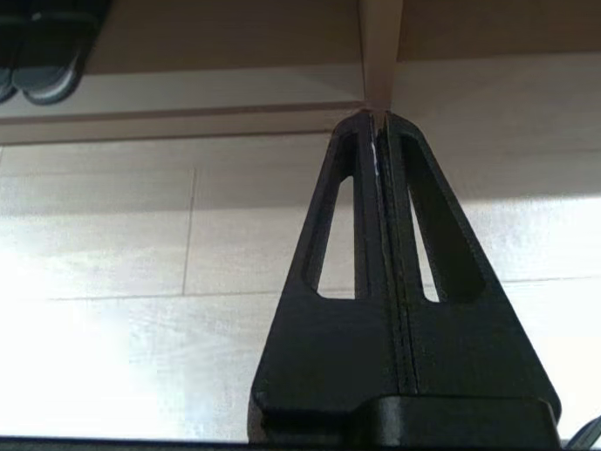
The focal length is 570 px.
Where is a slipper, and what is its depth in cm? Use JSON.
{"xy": [70, 7], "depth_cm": 89.0}
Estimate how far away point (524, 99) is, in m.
0.895
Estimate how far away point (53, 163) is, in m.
0.868
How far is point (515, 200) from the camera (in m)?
0.810
